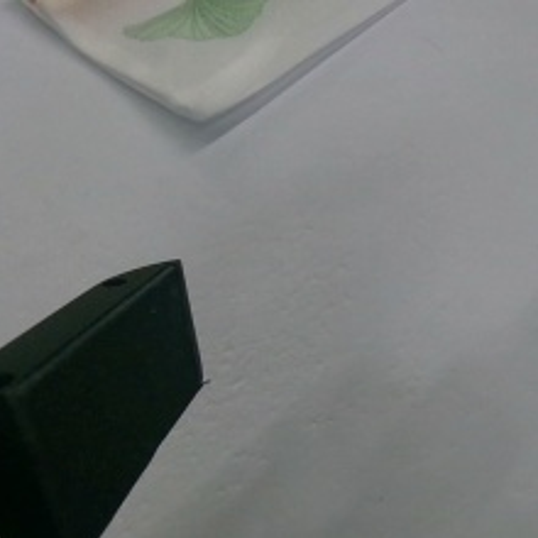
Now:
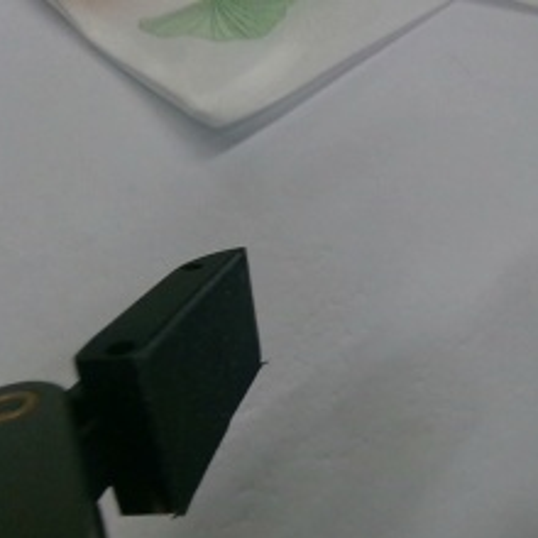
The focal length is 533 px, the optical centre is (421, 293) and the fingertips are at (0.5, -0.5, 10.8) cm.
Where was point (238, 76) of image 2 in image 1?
[218, 71]
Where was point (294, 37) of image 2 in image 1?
[271, 31]
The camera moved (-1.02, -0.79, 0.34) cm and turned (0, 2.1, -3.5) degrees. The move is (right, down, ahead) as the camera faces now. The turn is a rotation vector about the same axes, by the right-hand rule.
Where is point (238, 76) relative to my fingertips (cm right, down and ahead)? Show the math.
Same point in image 1: (218, 71)
Lens distortion: small
With the camera's turn undone = (218, 71) rotated by (0, -2.1, 3.5) degrees = (210, 55)
Disparity in x = 210 − 238 = -28 px
Pixels from centre = 210 − 421 = -211 px
Depth = (focal length × move right − pixels from centre × move ahead) ÷ disparity = (533 × (-1.02) − (-211) × 0.34) ÷ (-28) = (-543.66 − (-71.74)) ÷ (-28) = -471.92 ÷ (-28) = 16.9 cm
Right of the camera = (x − centre x) × depth ÷ focal length = (238 − 421) × 16.9 ÷ 533 = -5.8 cm
Down from the camera = (y − centre y) × depth ÷ focal length = (76 − 293) × 16.9 ÷ 533 = -6.9 cm
From the fingertips = (right, down, depth) − fingertips = (-5.8, -6.9, 16.9) − (0.5, -0.5, 10.8) = (-6.3, -6.4, 6.1) cm
Between the fingers? no
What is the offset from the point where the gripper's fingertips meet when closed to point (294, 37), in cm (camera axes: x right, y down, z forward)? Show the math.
Same point in image 1: (271, 31)
Lens distortion: small
With the camera's turn undone = (271, 31) rotated by (0, -2.1, 3.5) degrees = (266, 19)
Disparity in x = 266 − 294 = -28 px
Pixels from centre = 266 − 421 = -155 px
Depth = (focal length × move right − pixels from centre × move ahead) ÷ disparity = (533 × (-1.02) − (-155) × 0.34) ÷ (-28) = (-543.66 − (-52.7)) ÷ (-28) = -490.96 ÷ (-28) = 17.5 cm
Right of the camera = (x − centre x) × depth ÷ focal length = (294 − 421) × 17.5 ÷ 533 = -4.2 cm
Down from the camera = (y − centre y) × depth ÷ focal length = (37 − 293) × 17.5 ÷ 533 = -8.4 cm
From the fingertips = (right, down, depth) − fingertips = (-4.2, -8.4, 17.5) − (0.5, -0.5, 10.8) = (-4.7, -7.9, 6.7) cm
Between the fingers? no
